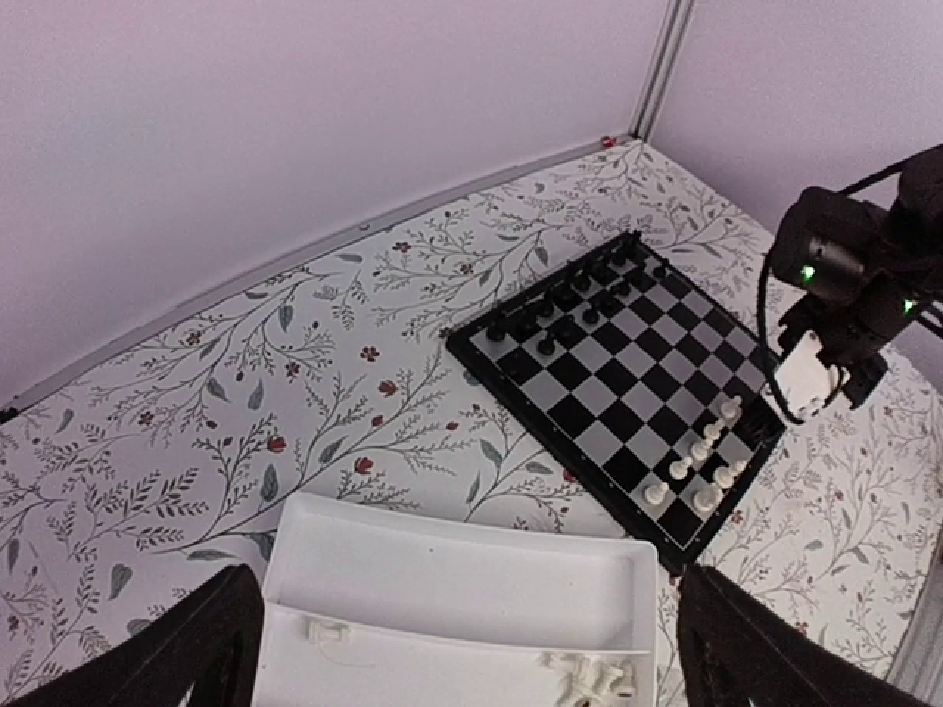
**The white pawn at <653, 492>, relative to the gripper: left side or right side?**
right

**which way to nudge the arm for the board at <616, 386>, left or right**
right

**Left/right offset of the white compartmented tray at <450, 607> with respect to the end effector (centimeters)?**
1.3 centimeters to the left

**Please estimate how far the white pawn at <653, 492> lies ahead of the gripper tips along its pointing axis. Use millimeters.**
about 220 millimeters

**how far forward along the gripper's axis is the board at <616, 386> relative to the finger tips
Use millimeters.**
about 313 millimeters

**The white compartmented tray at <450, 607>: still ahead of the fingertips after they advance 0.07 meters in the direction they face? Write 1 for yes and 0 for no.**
1

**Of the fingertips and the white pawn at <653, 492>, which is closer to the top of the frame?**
the white pawn at <653, 492>

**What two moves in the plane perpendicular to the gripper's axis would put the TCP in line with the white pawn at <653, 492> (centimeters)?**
14.5 centimeters to the right, 17.5 centimeters down

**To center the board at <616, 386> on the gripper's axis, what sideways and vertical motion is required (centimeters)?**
13.0 centimeters to the right, 13.1 centimeters down

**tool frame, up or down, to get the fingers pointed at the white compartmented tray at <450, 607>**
down

